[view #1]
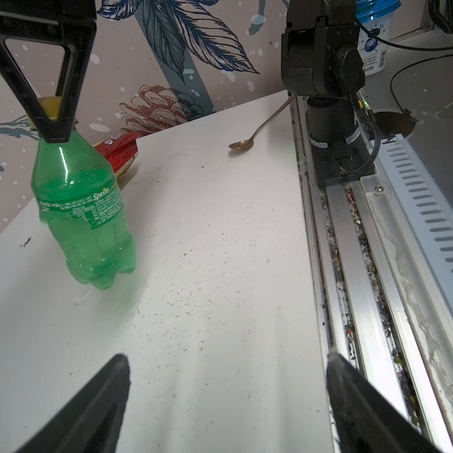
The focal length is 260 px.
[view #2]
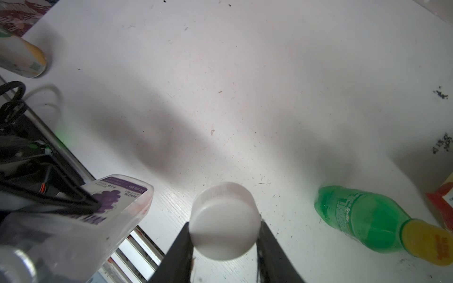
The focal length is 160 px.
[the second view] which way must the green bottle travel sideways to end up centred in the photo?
Left
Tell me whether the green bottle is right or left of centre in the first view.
Left
